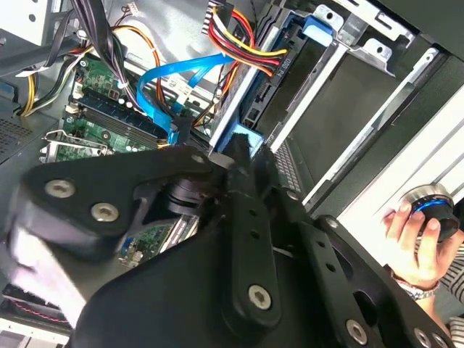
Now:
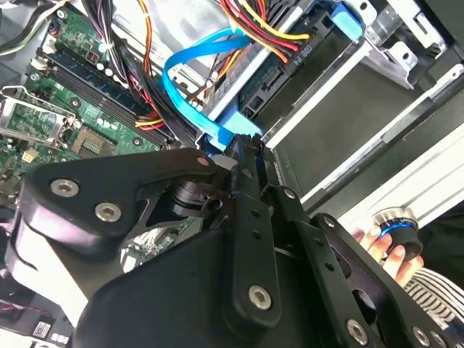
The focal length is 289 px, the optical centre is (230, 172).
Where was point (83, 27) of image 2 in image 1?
[103, 70]
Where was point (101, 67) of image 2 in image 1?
[122, 101]
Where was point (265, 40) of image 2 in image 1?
[250, 60]
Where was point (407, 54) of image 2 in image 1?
[380, 47]
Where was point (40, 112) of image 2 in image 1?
[78, 149]
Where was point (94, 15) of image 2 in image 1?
[109, 62]
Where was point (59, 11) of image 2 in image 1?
[81, 62]
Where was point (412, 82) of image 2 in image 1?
[391, 71]
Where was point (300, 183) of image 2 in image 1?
[313, 177]
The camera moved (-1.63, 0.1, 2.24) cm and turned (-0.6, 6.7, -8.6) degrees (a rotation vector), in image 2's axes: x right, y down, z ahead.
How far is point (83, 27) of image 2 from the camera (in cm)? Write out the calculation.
Same point in image 1: (103, 70)
Lens distortion: small
With the camera's turn undone = (103, 70) rotated by (0.6, -6.7, 8.6) degrees = (78, 39)
Shift in y = 39 − 27 = 12 px
Pixels from centre = 39 − 172 = -133 px
Depth = (focal length × move down − pixels from centre × move ahead) ÷ shift = (289 × 0.1 − (-133) × 2.24) ÷ 12 = (28.9 − (-297.92)) ÷ 12 = 326.82 ÷ 12 = 27.2 cm
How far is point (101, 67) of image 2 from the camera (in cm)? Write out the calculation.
Same point in image 1: (122, 101)
Lens distortion: small
With the camera's turn undone = (122, 101) rotated by (0.6, -6.7, 8.6) degrees = (94, 75)
Shift in y = 75 − 67 = 8 px, too small to triangulate
Depth by eye ≈ 27.6 cm
